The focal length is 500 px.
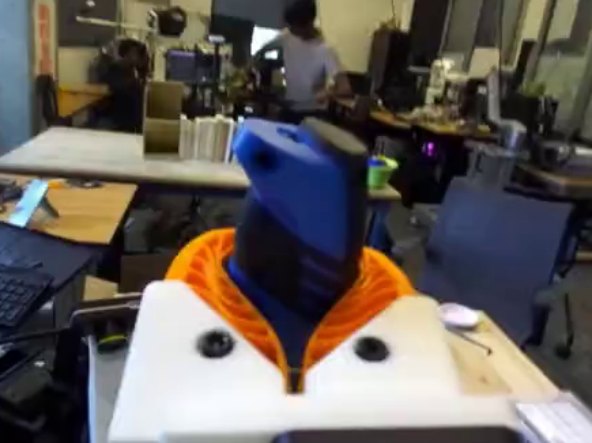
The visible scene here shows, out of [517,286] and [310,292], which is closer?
[310,292]

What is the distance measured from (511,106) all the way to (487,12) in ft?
6.291

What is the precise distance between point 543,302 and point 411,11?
19.005 ft

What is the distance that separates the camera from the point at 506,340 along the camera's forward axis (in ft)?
3.210

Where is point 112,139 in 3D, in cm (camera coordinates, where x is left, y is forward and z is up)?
(99.4, 265.8, 44.6)

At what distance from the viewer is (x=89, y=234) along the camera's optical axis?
61.78 inches

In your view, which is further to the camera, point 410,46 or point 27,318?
point 410,46

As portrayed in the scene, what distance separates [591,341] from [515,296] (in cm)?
148.0

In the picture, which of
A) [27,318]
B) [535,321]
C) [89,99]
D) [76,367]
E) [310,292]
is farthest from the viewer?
[89,99]

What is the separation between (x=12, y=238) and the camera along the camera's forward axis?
1008 mm

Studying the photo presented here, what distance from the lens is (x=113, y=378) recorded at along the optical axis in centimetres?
31.3

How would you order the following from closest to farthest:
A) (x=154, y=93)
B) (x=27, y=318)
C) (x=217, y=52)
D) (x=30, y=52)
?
(x=27, y=318), (x=154, y=93), (x=30, y=52), (x=217, y=52)

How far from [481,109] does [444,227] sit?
143.63 inches

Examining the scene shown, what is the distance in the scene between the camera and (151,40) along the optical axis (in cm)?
489.6

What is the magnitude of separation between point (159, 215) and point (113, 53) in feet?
6.667

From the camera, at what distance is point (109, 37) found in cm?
485.9

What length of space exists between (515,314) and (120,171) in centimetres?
165.3

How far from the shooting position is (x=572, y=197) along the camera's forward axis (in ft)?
13.512

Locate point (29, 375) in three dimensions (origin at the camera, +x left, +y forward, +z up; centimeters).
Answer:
(21.2, 39.3, -12.3)

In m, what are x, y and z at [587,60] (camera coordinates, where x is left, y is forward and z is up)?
(-3.139, 5.434, 1.746)

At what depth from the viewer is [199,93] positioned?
438.2 cm

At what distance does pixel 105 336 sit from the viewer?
321 millimetres

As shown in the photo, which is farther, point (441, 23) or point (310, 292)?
point (441, 23)
